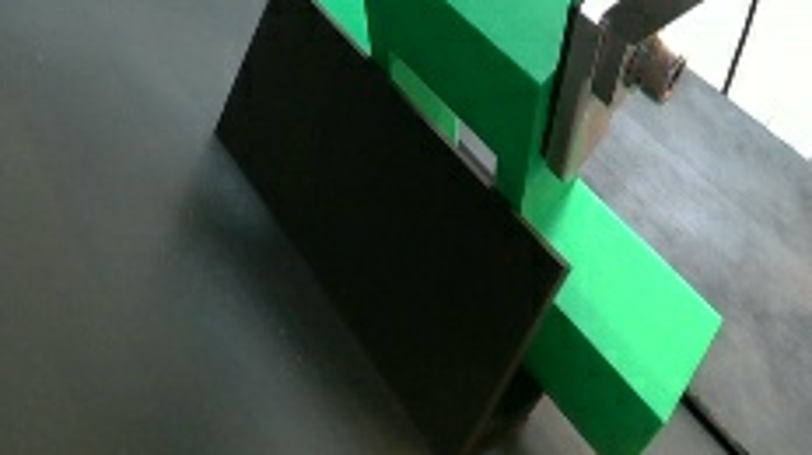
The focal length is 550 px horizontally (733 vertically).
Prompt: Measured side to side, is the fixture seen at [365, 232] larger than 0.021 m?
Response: Yes

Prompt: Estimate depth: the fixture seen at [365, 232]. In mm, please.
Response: 155 mm

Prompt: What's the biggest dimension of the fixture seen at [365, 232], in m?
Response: 0.117 m

